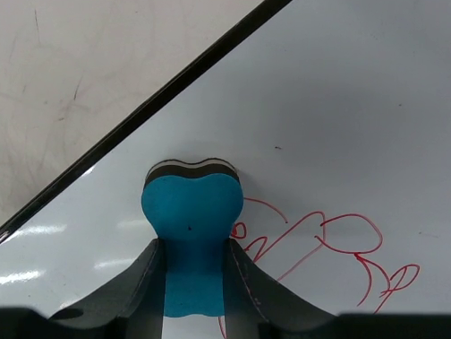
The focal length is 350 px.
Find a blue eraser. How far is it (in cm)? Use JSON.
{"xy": [192, 201], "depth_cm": 13.4}
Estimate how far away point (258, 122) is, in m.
0.14
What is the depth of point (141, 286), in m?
0.09
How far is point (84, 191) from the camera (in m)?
0.15
